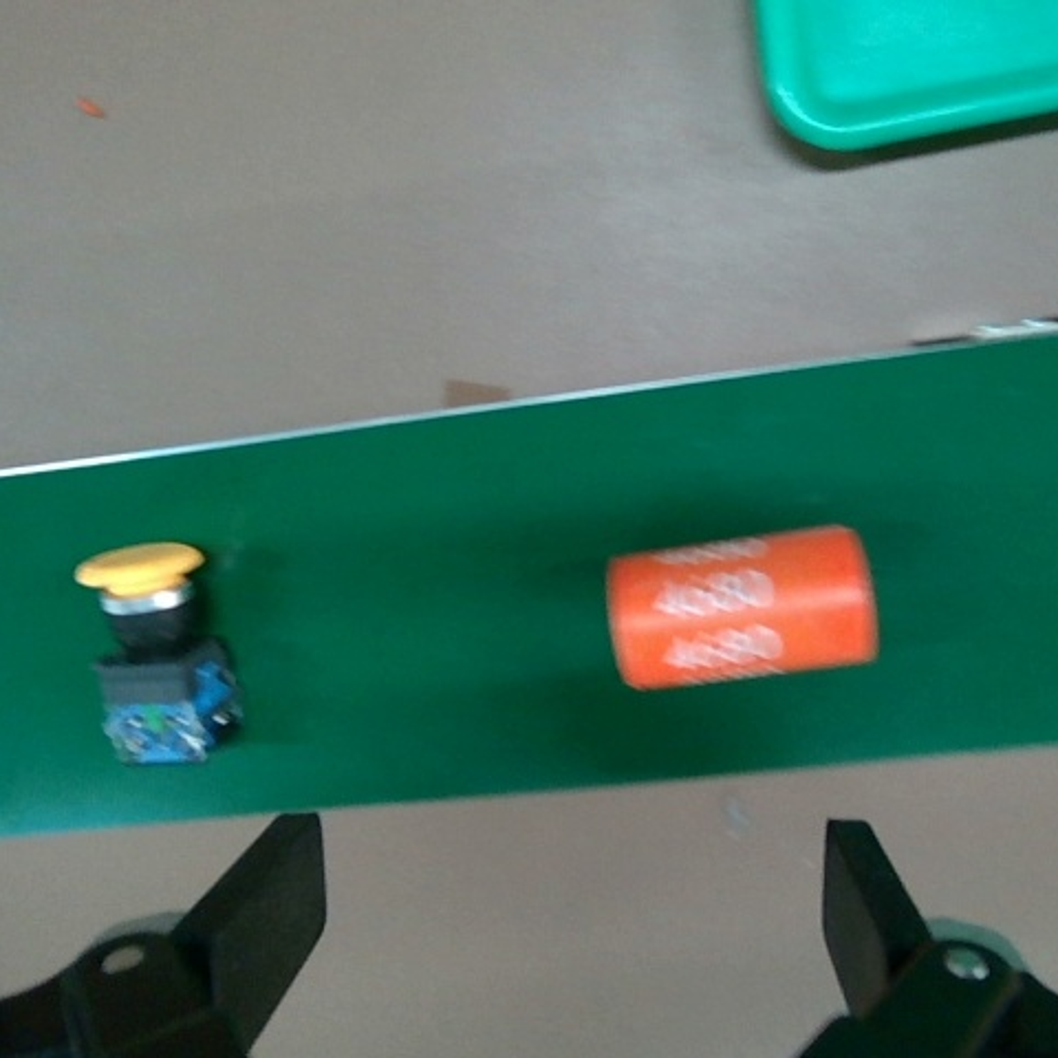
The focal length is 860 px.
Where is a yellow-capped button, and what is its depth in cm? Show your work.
Position in the image: (139, 571)
Edges: (78, 579), (200, 562)
Apparent size = √((200 − 78)² + (579 − 562)²) = 123 px
Physical size ≈ 4.3 cm
Distance = focal length × physical size / apparent size = 860 × 4.3 / 123 = 30.1 cm
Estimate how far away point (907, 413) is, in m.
0.293
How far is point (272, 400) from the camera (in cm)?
38.1
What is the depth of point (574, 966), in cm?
42.7
